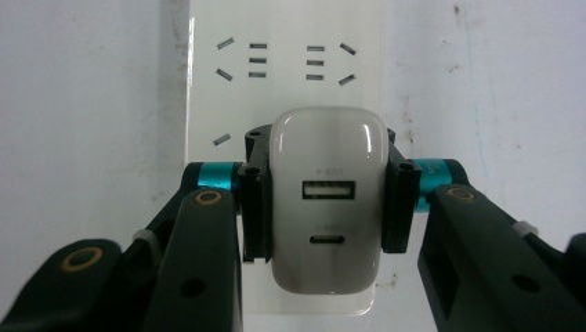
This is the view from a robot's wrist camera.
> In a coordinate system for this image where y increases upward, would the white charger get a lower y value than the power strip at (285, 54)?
Yes.
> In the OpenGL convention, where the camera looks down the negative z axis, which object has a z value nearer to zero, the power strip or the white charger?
The white charger.
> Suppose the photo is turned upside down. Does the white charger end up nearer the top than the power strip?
Yes.
